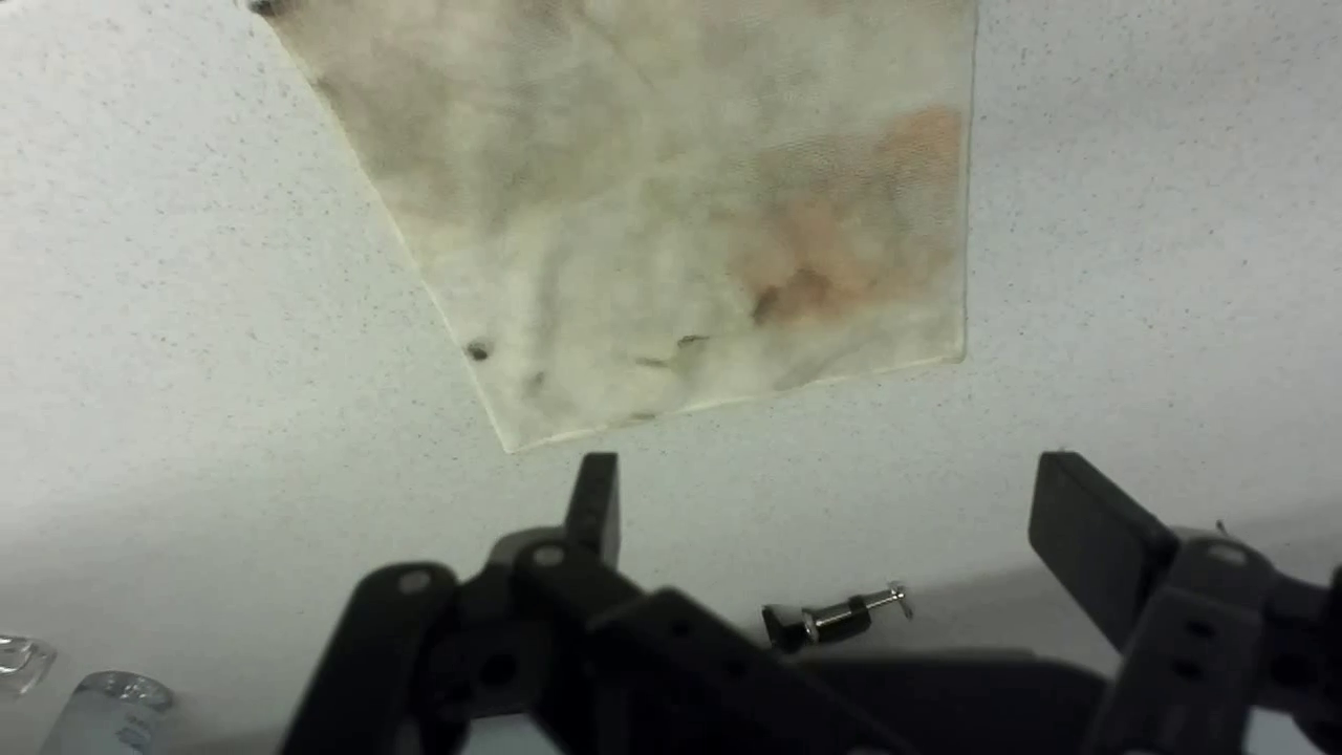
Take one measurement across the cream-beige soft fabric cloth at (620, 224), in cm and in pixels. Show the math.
Real size ≈ 29.5 cm
Endpoints: (397, 224), (964, 224)
Size in the image = 964 − 397 = 567 px
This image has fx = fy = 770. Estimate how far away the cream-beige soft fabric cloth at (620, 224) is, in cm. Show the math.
Depth = focal length × real size / size in the image = 770 × 29.5 / 567 = 40.1 cm
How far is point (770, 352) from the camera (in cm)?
45.9
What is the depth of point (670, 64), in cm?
34.5
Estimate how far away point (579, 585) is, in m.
0.109
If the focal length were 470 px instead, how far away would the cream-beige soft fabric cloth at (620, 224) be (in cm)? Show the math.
Depth = focal length × real size / size in the image = 470 × 29.5 / 567 = 24.5 cm
